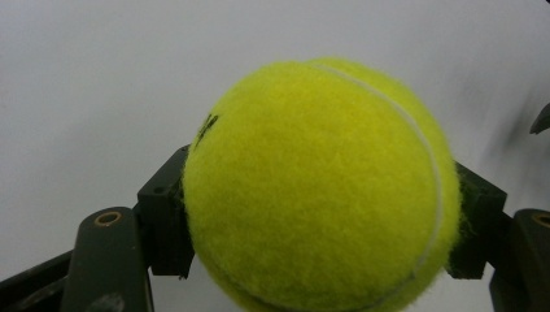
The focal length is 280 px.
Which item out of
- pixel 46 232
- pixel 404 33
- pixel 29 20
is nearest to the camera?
pixel 46 232

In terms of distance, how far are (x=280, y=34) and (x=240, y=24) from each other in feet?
0.086

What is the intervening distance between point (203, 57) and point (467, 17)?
0.230m

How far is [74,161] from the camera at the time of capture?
0.128 metres

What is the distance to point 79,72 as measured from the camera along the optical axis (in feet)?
0.456

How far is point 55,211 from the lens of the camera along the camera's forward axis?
121 millimetres

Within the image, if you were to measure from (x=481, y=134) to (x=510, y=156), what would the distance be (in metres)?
0.029

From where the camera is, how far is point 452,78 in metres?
0.216

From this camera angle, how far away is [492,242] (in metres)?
0.074

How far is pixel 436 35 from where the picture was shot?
223 millimetres

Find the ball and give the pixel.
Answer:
[321,186]

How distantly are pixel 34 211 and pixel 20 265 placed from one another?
0.85 inches

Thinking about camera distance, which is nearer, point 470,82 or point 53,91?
point 53,91

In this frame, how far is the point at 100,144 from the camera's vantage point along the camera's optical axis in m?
0.133

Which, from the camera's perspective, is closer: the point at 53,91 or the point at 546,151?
the point at 53,91

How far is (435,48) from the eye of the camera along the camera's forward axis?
0.720 feet

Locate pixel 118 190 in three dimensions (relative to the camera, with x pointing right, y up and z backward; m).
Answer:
(-0.073, -0.016, -0.130)

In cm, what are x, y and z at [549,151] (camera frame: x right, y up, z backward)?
(22.0, 0.4, -22.5)
